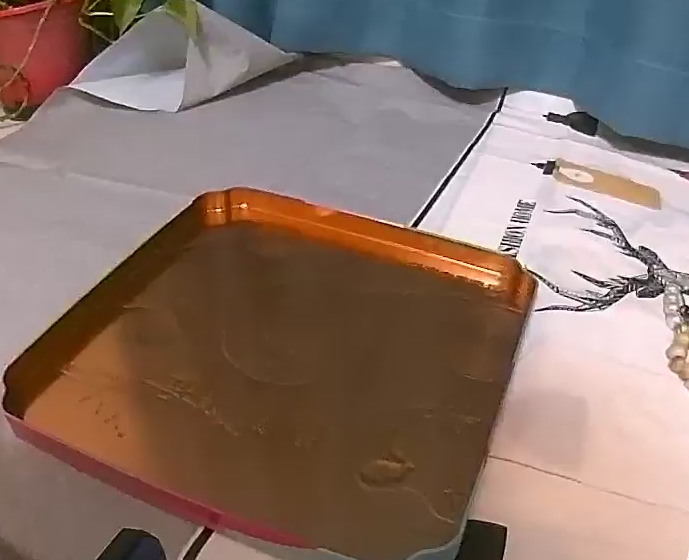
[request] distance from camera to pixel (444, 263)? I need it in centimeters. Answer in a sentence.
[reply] Pixel (444, 263) sits 42.0 cm from the camera.
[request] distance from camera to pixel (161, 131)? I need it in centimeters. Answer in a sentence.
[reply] Pixel (161, 131) sits 62.4 cm from the camera.
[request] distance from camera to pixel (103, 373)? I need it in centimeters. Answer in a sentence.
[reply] Pixel (103, 373) sits 32.7 cm from the camera.
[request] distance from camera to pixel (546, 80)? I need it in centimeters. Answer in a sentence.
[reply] Pixel (546, 80) sits 71.2 cm from the camera.
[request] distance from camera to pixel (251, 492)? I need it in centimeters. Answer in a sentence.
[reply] Pixel (251, 492) sits 26.6 cm from the camera.
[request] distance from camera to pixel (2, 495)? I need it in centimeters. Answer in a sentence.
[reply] Pixel (2, 495) sits 25.5 cm from the camera.
